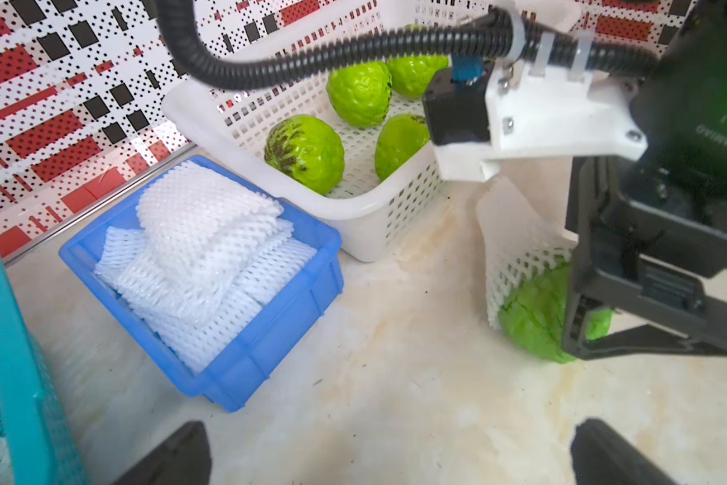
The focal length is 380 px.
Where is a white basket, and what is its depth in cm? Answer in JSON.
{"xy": [226, 121], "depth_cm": 38.9}
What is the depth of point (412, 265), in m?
0.322
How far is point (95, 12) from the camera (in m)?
0.404
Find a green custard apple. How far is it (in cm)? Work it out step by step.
Pixel: (304, 149)
Endpoints: (272, 128), (344, 170)
Span in pixels = √((344 - 272)² + (170 - 128)²) = 83 px
Real span ≈ 7.2 cm
Distance from the camera = focal length × real span / span in pixels = 380 × 7.2 / 83 = 33.0 cm
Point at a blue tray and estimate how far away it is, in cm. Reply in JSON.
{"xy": [259, 347], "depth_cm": 24.6}
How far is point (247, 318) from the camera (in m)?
0.257
